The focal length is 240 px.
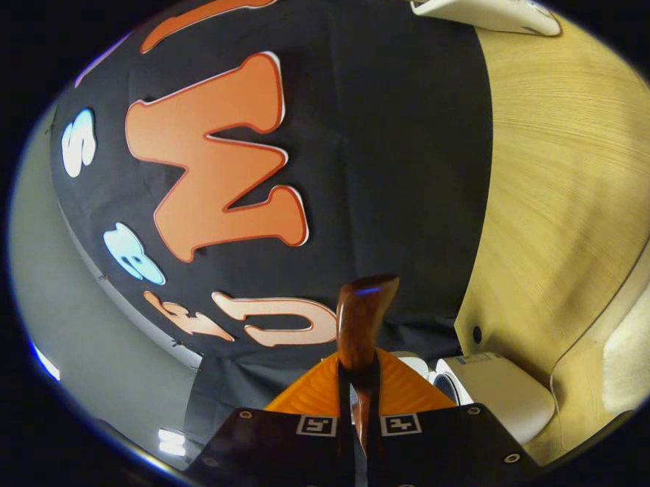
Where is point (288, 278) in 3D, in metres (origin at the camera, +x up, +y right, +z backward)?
(-0.079, -0.074, -0.474)

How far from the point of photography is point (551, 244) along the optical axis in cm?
24.5

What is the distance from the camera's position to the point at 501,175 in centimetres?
34.7

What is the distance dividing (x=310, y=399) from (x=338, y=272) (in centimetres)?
38.1

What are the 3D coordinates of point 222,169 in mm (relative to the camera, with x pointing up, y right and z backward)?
(132, -166, -339)

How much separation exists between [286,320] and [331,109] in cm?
52.3

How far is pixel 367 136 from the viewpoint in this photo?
32.1 cm

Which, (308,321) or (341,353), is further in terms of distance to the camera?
(308,321)

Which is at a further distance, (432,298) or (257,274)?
(432,298)

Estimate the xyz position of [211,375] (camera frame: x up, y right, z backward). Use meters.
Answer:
(-0.720, -0.582, -0.898)

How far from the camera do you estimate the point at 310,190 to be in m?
0.367

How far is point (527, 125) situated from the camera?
0.753 feet

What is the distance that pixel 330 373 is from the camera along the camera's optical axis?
10.5 centimetres

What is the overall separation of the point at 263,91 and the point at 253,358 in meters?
0.918

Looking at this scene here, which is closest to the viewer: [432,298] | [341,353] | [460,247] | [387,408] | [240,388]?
[387,408]

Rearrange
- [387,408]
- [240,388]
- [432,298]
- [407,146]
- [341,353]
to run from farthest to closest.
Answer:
[240,388], [432,298], [407,146], [341,353], [387,408]

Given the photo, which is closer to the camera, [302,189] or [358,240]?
[302,189]

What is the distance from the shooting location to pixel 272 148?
1.061 feet

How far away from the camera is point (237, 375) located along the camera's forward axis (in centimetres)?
85.8

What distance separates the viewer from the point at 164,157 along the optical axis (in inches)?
12.58

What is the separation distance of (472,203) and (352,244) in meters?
0.256

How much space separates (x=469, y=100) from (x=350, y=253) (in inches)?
15.40

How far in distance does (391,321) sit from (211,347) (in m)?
0.699
